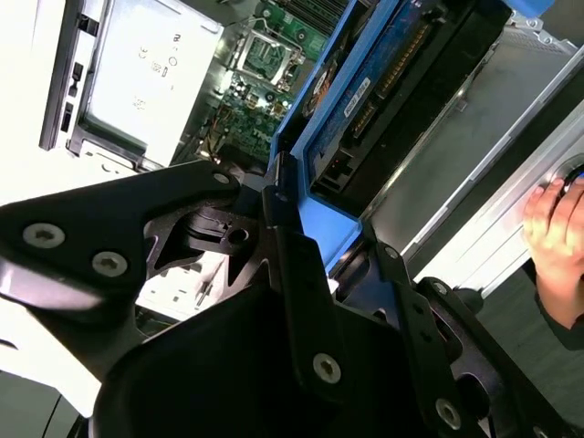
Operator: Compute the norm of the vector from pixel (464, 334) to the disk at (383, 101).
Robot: About 80 mm.
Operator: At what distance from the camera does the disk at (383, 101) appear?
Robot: About 126 mm.
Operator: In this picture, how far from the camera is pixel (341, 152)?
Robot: About 136 mm.
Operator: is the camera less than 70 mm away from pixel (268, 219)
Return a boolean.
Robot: False
